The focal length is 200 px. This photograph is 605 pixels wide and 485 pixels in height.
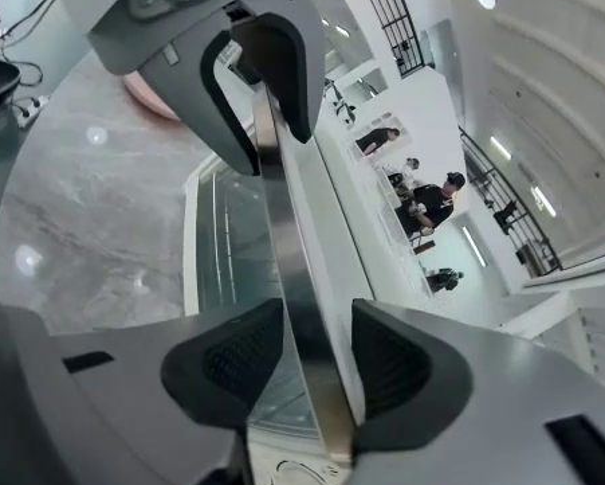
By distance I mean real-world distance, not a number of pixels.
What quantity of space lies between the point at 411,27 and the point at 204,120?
19.396ft

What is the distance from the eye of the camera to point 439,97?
118.16 inches

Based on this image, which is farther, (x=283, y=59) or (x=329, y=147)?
(x=329, y=147)

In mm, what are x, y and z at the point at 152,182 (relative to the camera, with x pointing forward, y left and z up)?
(271, 238, 84)

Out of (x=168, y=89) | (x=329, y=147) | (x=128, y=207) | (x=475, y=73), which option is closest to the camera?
(x=168, y=89)

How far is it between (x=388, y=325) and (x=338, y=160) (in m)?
0.130

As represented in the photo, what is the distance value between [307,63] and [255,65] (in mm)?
60

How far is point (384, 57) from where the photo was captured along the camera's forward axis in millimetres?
3218

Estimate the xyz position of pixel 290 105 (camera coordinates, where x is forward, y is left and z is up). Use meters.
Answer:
(0.123, 0.010, 0.097)

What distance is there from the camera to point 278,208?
0.402 feet

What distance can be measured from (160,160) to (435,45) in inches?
247.61

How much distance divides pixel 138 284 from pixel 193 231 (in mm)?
102

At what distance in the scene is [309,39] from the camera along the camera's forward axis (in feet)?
0.270

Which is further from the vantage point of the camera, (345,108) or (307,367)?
(345,108)

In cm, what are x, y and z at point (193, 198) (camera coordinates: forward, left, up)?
(29.6, 17.3, 6.4)

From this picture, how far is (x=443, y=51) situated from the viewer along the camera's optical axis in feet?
9.580

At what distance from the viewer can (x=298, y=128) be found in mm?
133

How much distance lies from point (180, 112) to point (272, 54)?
0.258ft

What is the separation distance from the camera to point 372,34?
278.2cm

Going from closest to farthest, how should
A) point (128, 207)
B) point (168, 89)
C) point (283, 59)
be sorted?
point (168, 89) < point (283, 59) < point (128, 207)

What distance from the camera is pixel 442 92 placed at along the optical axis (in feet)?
9.730

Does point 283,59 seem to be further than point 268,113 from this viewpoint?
No

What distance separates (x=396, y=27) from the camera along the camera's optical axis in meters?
2.672
